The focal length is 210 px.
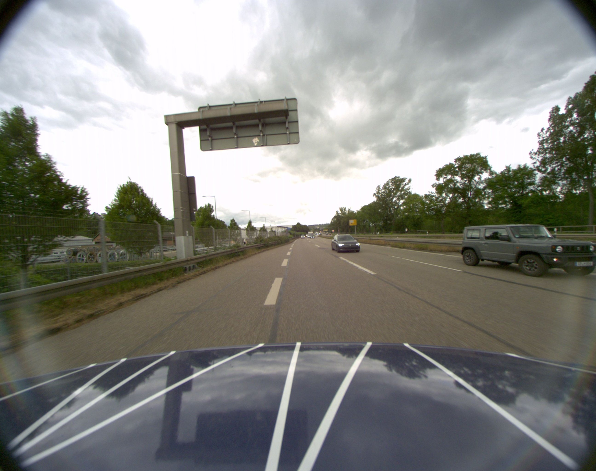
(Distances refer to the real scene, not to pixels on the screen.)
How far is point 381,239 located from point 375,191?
163 feet

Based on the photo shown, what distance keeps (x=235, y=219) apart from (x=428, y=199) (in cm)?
3528

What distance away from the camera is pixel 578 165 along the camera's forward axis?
23.5 m

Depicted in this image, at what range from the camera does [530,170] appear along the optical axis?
81.9ft

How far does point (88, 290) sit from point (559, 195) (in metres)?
49.4

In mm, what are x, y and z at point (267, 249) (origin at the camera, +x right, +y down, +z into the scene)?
(-3396, 1266, 22116)

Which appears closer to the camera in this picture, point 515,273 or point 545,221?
point 515,273

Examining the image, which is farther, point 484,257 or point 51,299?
point 484,257

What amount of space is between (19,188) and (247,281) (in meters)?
7.38

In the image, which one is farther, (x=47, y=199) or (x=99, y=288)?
(x=47, y=199)

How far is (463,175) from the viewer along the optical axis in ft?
120

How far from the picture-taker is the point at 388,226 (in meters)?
74.7

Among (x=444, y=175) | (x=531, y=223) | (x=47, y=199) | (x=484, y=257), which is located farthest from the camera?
(x=444, y=175)

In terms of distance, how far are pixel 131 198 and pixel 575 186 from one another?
4720 cm

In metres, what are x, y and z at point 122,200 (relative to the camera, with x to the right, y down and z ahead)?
(-12.50, -2.61, 14.83)

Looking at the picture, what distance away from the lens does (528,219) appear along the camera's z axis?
1181 inches

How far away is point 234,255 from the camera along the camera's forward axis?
14.4 meters

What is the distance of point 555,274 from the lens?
6.89 metres

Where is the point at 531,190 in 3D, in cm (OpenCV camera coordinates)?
(3208, -651, 2886)

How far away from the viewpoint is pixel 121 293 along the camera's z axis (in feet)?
18.5

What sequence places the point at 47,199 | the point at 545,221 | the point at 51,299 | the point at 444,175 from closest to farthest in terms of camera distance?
the point at 51,299, the point at 47,199, the point at 545,221, the point at 444,175

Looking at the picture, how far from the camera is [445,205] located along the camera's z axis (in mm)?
43643

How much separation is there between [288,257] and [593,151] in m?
36.0
